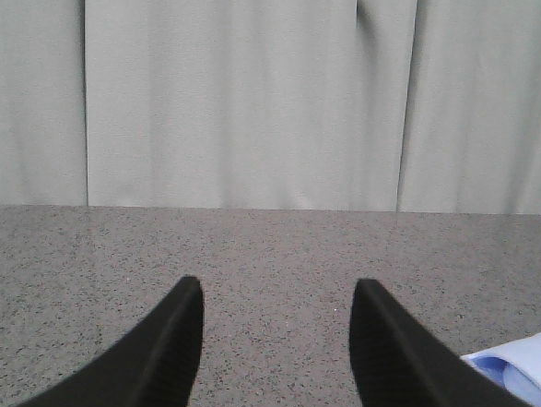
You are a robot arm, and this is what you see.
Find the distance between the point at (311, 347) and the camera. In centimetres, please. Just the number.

37.5

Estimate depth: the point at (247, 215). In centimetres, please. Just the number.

62.6

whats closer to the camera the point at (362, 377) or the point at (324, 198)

point at (362, 377)

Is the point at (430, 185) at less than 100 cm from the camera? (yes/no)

Yes

